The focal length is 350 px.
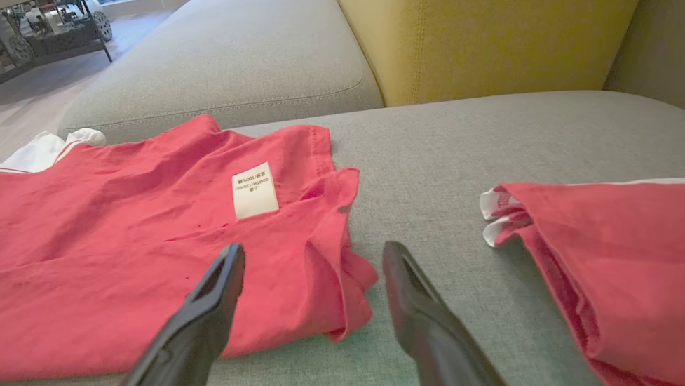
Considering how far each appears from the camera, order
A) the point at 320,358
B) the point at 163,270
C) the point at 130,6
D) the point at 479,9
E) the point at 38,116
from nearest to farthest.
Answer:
the point at 320,358, the point at 163,270, the point at 479,9, the point at 38,116, the point at 130,6

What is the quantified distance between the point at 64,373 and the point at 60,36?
115.07 inches

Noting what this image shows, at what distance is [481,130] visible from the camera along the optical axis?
328 millimetres

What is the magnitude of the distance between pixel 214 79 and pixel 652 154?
55.1 cm

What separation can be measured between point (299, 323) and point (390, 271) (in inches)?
2.96

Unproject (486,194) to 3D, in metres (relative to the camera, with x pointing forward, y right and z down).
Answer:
(0.220, 0.087, 0.002)

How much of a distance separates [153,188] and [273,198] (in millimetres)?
124

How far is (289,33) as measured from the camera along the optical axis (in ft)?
2.40

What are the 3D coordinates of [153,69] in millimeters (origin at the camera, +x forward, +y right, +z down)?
(619, -344, -227)

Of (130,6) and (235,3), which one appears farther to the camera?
(130,6)

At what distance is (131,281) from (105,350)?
41 mm

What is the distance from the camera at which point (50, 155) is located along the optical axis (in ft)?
1.05

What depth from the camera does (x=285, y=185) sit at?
24.7 centimetres

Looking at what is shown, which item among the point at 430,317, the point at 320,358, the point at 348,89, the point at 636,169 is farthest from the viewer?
the point at 348,89

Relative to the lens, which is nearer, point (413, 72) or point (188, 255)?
point (188, 255)

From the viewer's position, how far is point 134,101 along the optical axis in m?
0.54

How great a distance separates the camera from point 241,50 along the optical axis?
0.66 metres

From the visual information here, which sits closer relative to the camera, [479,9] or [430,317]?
[430,317]

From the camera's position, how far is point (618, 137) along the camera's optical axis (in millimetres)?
314

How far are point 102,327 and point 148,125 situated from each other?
0.44 meters

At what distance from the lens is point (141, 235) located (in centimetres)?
22.0

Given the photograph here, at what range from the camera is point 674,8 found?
0.46 metres

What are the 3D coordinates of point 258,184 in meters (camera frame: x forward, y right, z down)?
(0.208, -0.051, -0.005)
